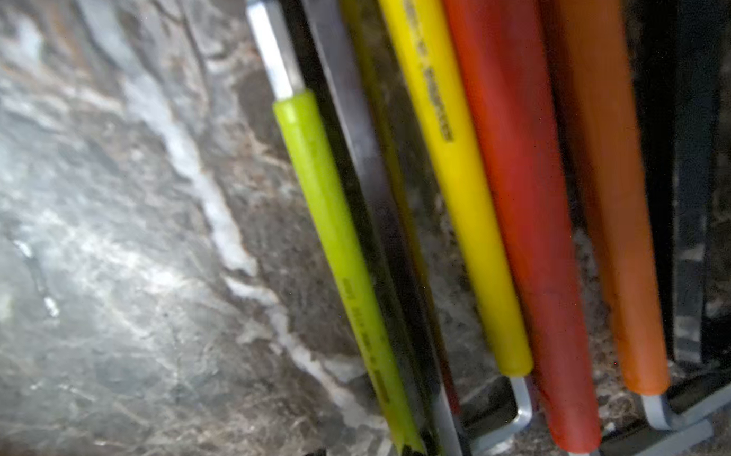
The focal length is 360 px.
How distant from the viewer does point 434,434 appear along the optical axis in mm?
94

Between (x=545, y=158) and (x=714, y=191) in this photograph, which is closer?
(x=545, y=158)

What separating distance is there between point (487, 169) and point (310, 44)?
0.039m

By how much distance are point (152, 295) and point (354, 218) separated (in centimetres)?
4.5

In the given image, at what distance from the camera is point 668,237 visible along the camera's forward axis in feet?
0.285

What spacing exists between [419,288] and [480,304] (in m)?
0.018

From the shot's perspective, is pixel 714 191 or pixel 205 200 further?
pixel 714 191

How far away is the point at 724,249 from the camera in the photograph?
0.102 meters

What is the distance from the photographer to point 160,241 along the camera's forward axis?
70 millimetres

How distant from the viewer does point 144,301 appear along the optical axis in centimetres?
7.3

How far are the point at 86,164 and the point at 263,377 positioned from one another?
0.056m

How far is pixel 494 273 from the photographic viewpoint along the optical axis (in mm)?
79

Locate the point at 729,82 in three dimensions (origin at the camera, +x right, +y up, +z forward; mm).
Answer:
(80, 30, 83)

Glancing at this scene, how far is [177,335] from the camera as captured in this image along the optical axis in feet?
0.253

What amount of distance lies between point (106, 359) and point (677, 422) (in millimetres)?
168

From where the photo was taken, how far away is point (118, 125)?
6.2cm

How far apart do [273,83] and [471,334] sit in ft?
0.242

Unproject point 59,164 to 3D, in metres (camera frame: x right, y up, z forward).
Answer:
(-0.053, 0.010, 0.062)

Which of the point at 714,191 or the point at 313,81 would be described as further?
the point at 714,191

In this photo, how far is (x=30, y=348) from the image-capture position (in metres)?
0.072

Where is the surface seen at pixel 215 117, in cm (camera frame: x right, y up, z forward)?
(-2.7, 1.8, 6.4)
